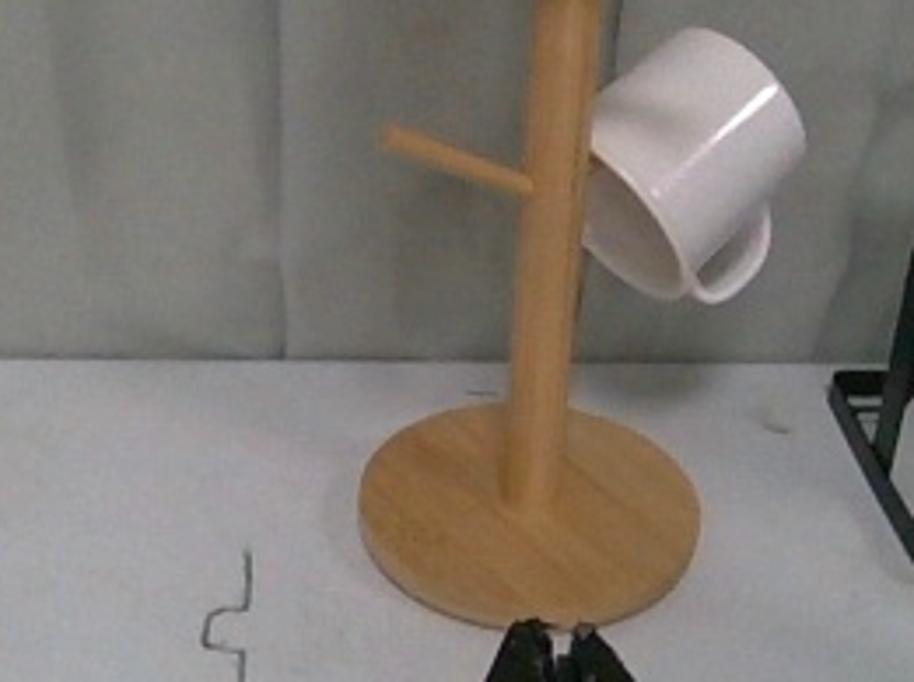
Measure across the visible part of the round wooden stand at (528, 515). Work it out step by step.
Physical size ≈ 12.5 cm
Edges: (362, 515), (698, 515)
Size in pixels = 698 - 362 = 336 px
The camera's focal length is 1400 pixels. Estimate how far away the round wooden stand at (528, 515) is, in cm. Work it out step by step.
Depth = focal length * physical size / size in pixels = 1400 * 12.5 / 336 = 52.1 cm
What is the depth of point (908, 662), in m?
0.475
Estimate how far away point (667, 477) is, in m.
0.539
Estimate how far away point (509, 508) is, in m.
0.520
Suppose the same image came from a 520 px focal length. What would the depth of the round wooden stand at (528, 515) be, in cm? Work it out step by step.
Depth = focal length * physical size / size in pixels = 520 * 12.5 / 336 = 19.3 cm
